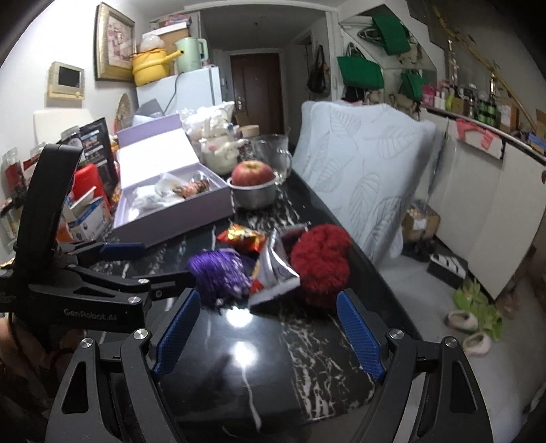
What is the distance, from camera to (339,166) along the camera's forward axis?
20.05 inches

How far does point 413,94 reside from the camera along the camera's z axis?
144.6 cm

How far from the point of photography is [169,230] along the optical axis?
33.7cm

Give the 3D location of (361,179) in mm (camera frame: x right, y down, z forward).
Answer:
(210, -120, 432)

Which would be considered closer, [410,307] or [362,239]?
[362,239]

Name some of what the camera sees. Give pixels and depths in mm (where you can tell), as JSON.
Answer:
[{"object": "cushioned chair", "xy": [369, 164], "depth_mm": 414}, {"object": "glass mug", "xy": [273, 153]}]

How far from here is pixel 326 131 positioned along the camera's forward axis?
1.806 feet

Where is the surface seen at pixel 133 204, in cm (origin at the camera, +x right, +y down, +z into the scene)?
(-30.2, -6.4, 39.8)

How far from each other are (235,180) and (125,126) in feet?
2.299

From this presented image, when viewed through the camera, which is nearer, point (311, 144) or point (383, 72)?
point (311, 144)

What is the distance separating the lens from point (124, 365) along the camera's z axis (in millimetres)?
51

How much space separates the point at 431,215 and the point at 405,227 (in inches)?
9.61

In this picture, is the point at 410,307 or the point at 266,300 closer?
the point at 266,300

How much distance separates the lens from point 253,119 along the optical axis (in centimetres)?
356.7

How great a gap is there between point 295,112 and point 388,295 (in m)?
3.714

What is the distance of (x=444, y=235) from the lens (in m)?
1.160

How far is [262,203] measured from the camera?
378 millimetres

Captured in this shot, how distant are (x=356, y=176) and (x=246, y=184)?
0.870 feet
